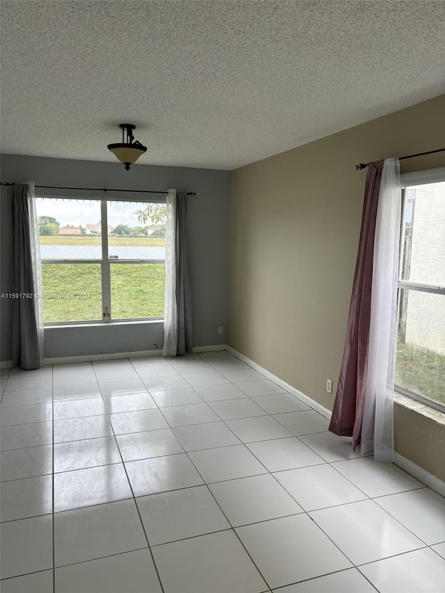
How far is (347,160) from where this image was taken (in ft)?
11.0

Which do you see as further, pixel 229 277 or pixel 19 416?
pixel 229 277

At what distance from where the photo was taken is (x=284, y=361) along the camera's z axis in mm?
4383

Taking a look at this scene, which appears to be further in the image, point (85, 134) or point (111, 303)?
point (111, 303)

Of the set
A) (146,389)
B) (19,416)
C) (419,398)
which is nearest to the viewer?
(419,398)

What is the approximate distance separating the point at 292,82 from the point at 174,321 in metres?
3.50

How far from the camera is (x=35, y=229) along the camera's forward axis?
472cm

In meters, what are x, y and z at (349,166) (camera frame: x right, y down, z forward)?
(0.97, -1.00, 3.33)

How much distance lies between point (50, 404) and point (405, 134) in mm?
3520

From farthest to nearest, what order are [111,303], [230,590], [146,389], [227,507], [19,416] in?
[111,303]
[146,389]
[19,416]
[227,507]
[230,590]

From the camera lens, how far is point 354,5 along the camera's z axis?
5.15ft

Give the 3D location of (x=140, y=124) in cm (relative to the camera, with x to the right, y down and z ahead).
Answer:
(-63, -131, 330)

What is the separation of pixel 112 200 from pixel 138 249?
66cm

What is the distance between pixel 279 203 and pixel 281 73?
2.17 meters

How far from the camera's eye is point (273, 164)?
14.6ft

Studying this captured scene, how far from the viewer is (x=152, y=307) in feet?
18.3

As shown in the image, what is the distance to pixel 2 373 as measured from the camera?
15.3 ft

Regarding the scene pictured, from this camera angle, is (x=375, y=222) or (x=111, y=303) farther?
(x=111, y=303)

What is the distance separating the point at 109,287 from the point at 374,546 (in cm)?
404

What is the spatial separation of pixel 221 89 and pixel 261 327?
287 centimetres

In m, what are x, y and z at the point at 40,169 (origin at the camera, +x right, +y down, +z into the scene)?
(-1.99, -1.39, 4.76)

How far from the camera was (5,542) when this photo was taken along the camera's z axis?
6.93 ft

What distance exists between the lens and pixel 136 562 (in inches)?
79.1
